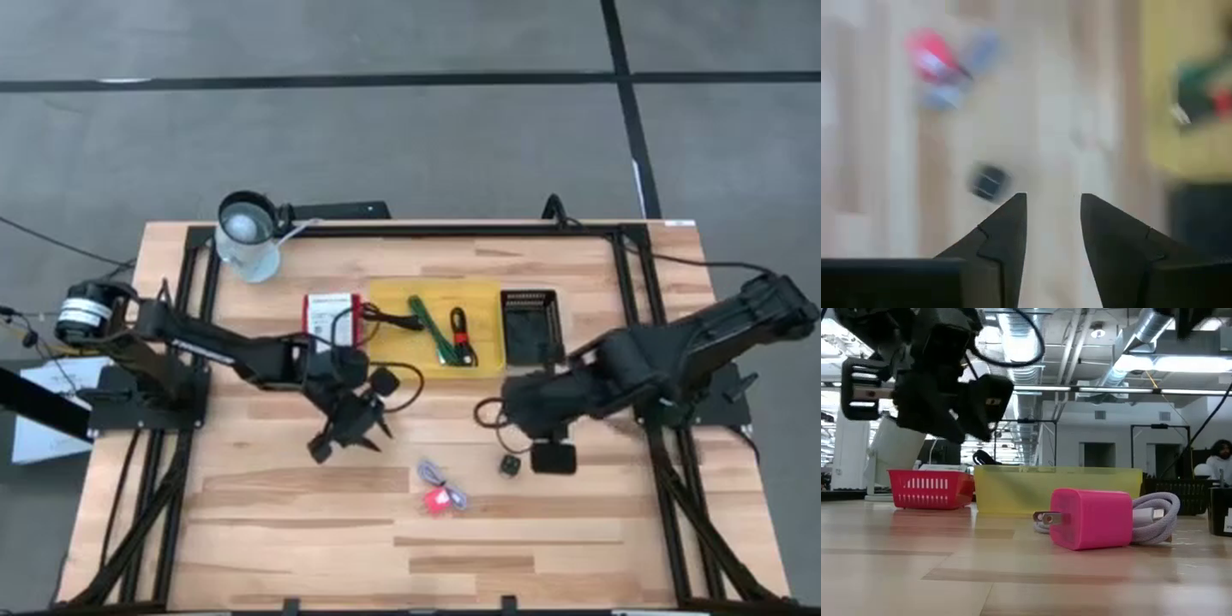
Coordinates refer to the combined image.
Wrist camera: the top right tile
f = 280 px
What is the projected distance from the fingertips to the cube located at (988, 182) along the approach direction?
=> 5.7 inches
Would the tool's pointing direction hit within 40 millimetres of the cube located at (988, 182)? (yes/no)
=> no
